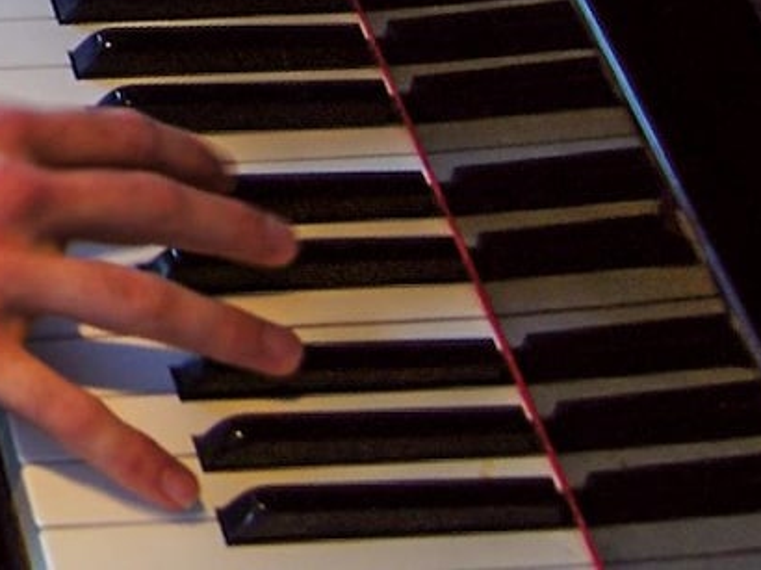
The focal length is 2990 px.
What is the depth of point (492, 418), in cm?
84.0
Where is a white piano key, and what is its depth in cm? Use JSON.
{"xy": [227, 487], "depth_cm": 82.3}
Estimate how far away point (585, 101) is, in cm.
85.0
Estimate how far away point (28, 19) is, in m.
0.933
